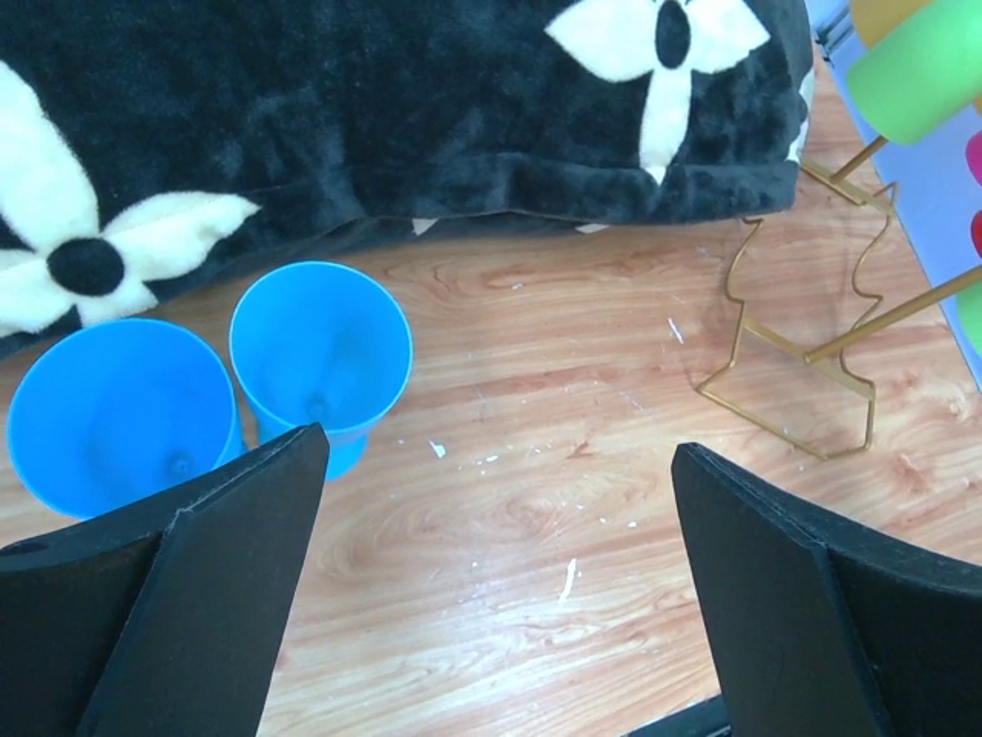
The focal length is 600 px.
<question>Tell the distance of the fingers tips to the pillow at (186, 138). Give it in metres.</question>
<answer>Around 0.242 meters.</answer>
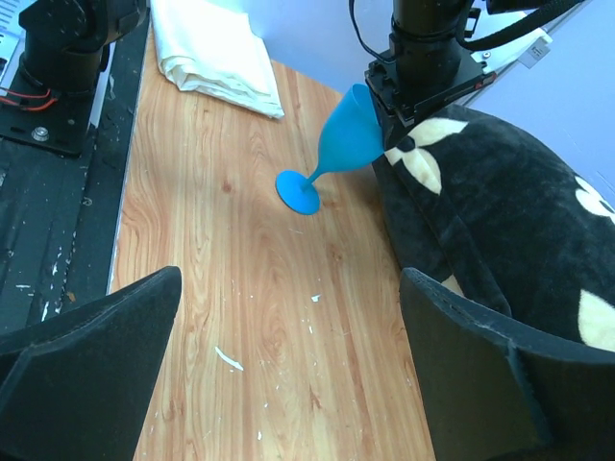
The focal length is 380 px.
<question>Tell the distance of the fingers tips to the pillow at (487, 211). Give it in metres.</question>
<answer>Around 0.384 meters.</answer>
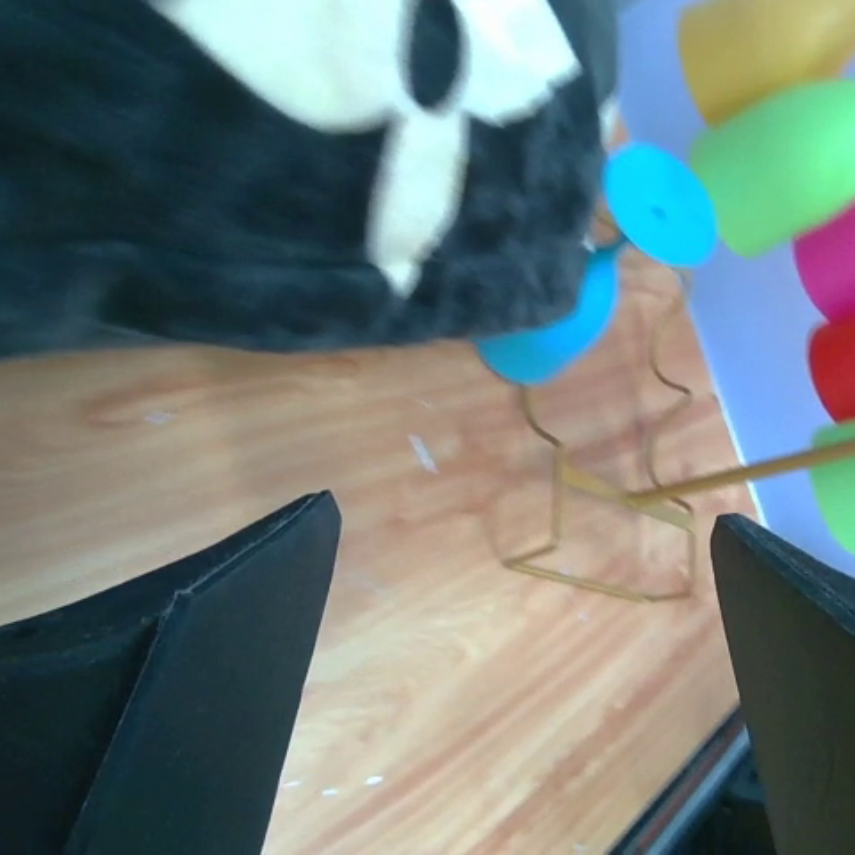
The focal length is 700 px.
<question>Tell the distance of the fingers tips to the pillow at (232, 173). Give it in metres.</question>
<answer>Around 0.138 meters.</answer>
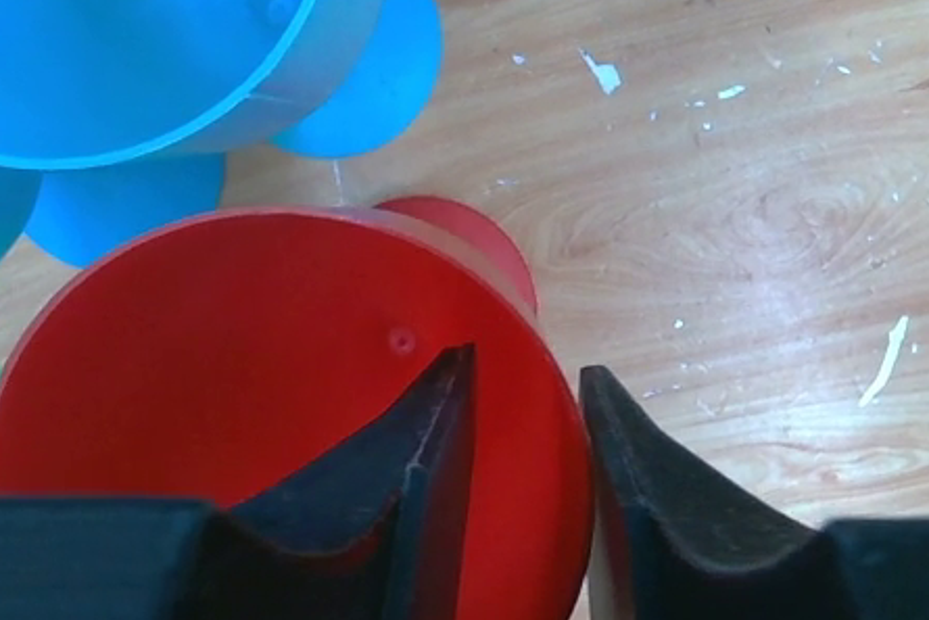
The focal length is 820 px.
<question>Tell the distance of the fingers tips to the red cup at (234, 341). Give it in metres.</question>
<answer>Around 0.052 meters.</answer>
